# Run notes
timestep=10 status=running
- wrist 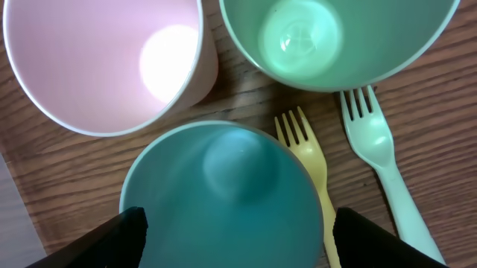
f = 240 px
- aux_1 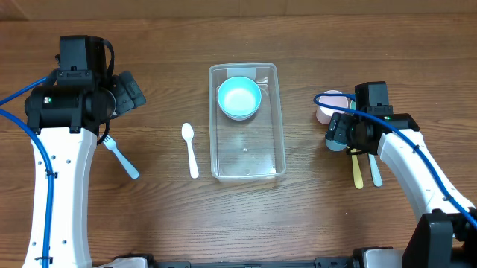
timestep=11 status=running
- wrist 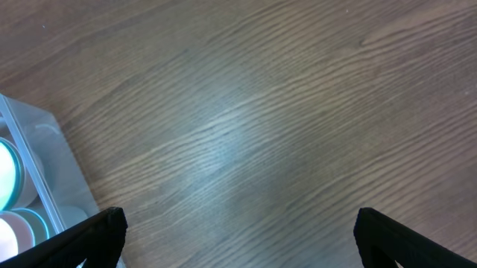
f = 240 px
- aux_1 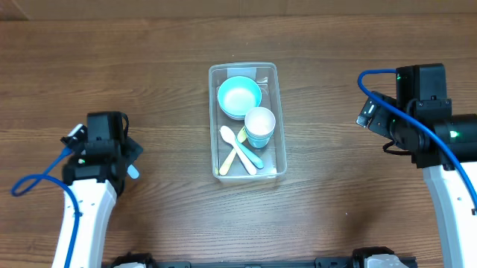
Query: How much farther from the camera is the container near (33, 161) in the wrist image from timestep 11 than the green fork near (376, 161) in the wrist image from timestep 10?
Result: 11.9 cm.
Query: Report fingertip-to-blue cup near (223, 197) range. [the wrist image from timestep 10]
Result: Approximately 6.9 cm.
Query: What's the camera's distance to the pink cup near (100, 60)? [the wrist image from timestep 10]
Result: Approximately 12.6 cm.
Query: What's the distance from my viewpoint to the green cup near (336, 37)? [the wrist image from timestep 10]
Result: Approximately 15.5 cm.
